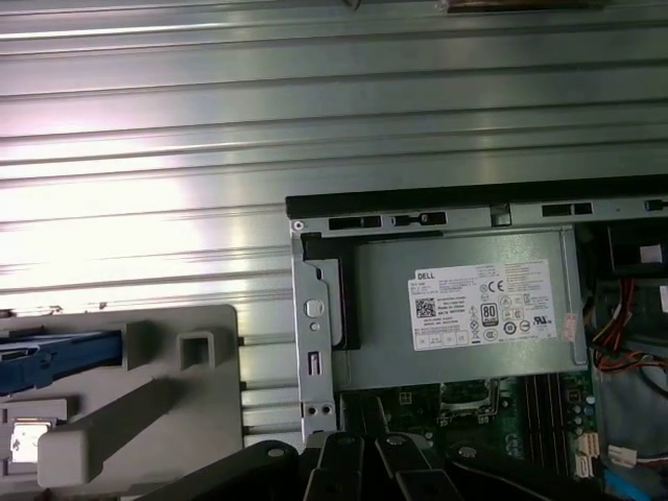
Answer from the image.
Input: between the disk seen at (63, 350) and the spot at (20, 479) which is further from camera
Output: The spot at (20, 479).
Input: The spot at (571, 266) nearer to the lens than the tabletop seen at (313, 157)? Answer yes or no.
Output: yes
Input: What's the camera depth reading for the grey holder seen at (176, 419)? (Unit: cm)
Output: Somewhere near 36.0 cm.
Input: What's the length of the vector from the spot at (571, 266) to the disk seen at (63, 350)? (Unit: cm)
Output: roughly 30.7 cm
Input: Compute the depth of the spot at (440, 404) in camera coordinates. (Unit: cm)
Output: It's about 34.9 cm away.
Input: Checking: how far is the spot at (19, 451) from my camera right now? (Unit: cm)
Output: The camera is 34.1 cm from the spot at (19, 451).
